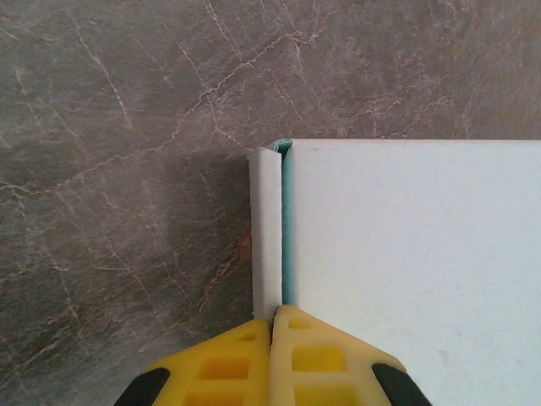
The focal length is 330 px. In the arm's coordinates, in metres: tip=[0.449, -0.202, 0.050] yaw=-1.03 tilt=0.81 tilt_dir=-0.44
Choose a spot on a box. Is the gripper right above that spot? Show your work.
Box: at (404, 243)
Spot straight below the gripper: (208, 297)
Gap right in the image ≈ 0.047 m
Gap up in the image ≈ 0.020 m
Image right, in the arm's axes = (cos(yaw), sin(yaw)) = (cos(-1.03), sin(-1.03)) = (0.515, -0.857)
Image up, in the arm's axes = (-sin(yaw), cos(yaw)) = (0.857, 0.515)
Move = gap right × image right + gap up × image up = 0.047 × (0.515, -0.857) + 0.020 × (0.857, 0.515) = (0.041, -0.030) m
New position = tip + move = (0.449, -0.202) + (0.041, -0.030) = (0.490, -0.232) m
Length of the move = √(0.041² + (-0.030)²) = 0.051 m
Lined up (within 0.02 m)? 0.051 ≥ 0.02, so no
